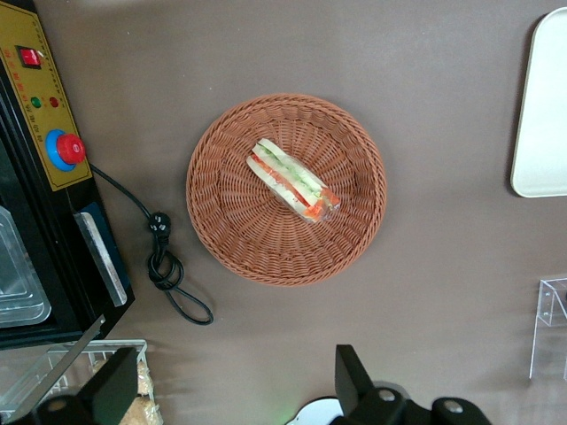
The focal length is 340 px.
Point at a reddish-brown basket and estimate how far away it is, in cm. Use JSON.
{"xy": [243, 223], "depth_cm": 56.5}
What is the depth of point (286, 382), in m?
0.681
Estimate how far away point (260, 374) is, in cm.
67.6
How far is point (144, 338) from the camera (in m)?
0.658
